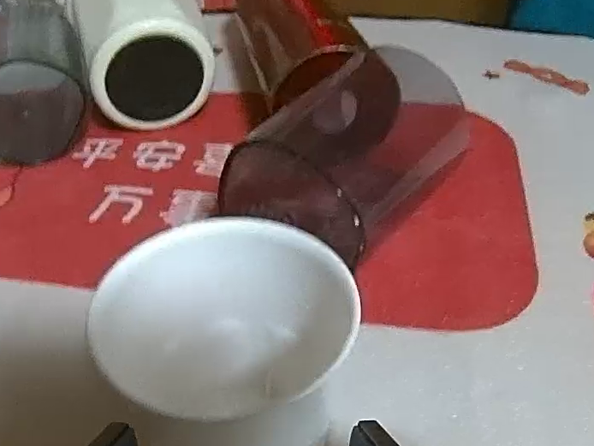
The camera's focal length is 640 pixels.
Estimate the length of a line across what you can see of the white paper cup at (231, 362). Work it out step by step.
Actual size ≈ 5.8 cm
Edges: (87, 321), (324, 390)
Size in the image = √((324 − 87)² + (390 − 321)²) = 247 px
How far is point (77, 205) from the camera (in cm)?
29.9
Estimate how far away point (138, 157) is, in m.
0.325
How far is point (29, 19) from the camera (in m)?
0.336
